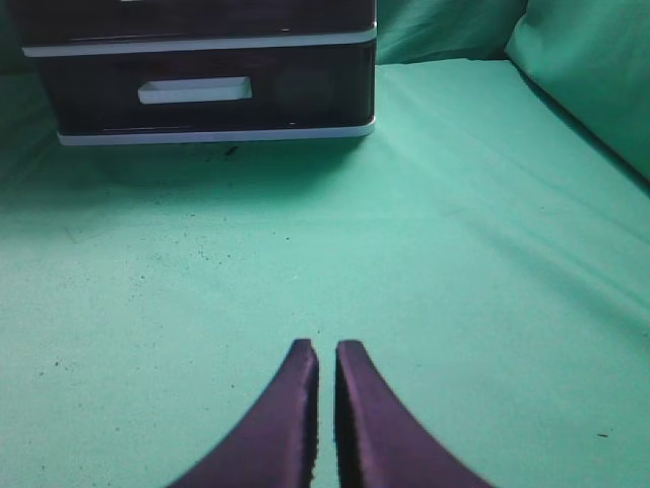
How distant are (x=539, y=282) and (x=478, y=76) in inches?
13.81

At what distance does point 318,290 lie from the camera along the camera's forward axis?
32.0cm

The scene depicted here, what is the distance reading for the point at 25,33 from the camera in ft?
1.470

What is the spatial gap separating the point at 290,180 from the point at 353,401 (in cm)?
35.5

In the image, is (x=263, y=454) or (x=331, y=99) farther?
(x=331, y=99)

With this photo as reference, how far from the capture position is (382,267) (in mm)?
332

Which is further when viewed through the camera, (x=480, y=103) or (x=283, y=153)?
(x=480, y=103)

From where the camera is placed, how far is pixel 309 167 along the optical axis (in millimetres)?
448

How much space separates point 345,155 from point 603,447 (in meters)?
0.308

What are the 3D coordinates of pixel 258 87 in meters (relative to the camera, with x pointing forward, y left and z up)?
(0.469, 0.065, 0.129)

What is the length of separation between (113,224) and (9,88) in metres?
0.400

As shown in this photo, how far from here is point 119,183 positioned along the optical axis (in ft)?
1.475

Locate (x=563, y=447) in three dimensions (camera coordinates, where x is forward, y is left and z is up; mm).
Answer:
(227, -106, -100)

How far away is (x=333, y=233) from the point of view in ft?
1.204

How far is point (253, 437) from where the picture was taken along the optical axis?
75 millimetres

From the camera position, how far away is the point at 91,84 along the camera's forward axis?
48.0cm

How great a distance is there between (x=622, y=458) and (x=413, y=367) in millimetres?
99

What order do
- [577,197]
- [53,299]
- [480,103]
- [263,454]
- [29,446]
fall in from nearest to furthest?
[263,454], [29,446], [53,299], [577,197], [480,103]

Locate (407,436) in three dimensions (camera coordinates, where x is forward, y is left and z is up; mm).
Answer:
(76, -12, -32)

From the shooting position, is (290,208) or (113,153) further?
(113,153)

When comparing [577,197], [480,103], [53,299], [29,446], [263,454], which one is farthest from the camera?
[480,103]

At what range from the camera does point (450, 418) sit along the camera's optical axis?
9.54 inches

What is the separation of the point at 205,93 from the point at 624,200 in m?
0.351
